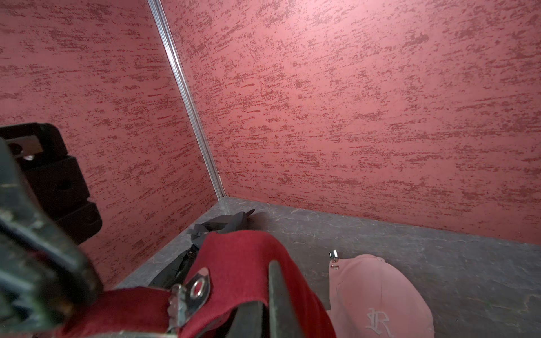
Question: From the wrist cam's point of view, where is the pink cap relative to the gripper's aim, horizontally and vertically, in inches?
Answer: 8.4 inches right / 11.4 inches down

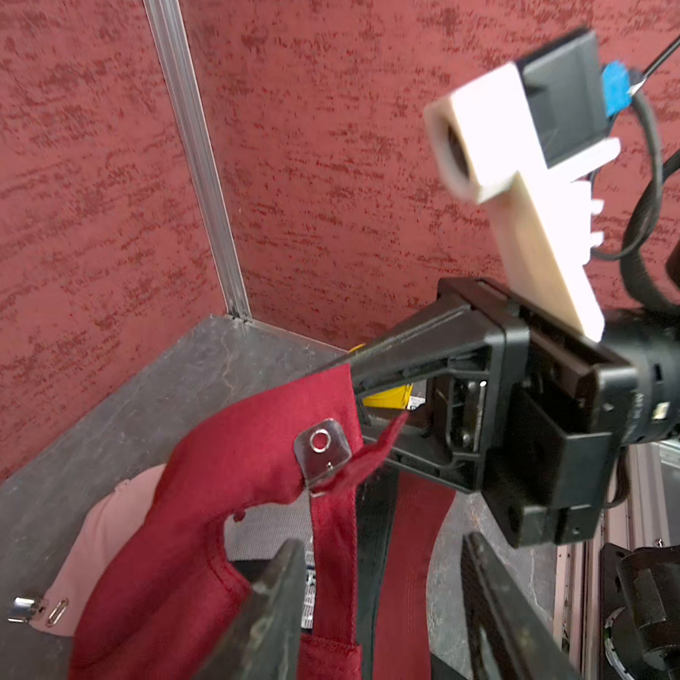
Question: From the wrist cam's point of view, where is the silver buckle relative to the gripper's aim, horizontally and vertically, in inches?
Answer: 0.8 inches left / 0.1 inches up

